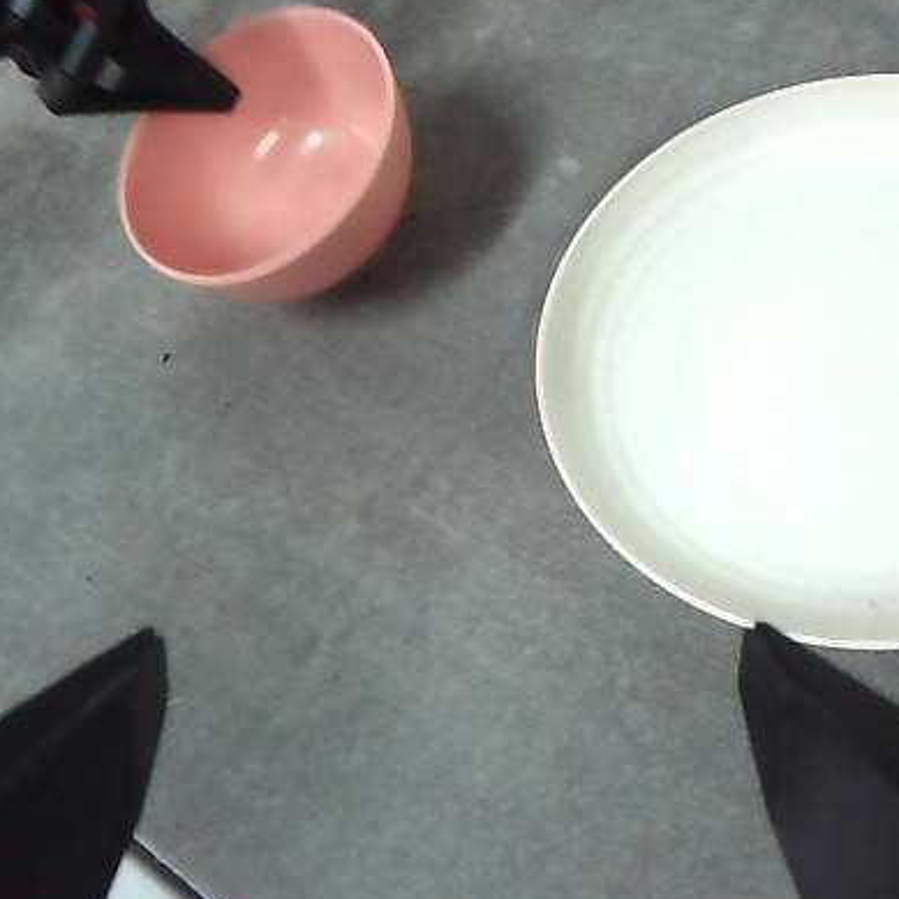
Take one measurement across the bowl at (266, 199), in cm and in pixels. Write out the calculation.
Physical size ~ 11.8 cm
Opposite edges: (174, 276), (380, 48)
Size in pixels = sqrt((380 - 174)**2 + (276 - 48)**2) = 307 px
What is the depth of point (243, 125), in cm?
44.8
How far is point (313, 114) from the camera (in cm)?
45.0
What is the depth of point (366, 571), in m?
0.374
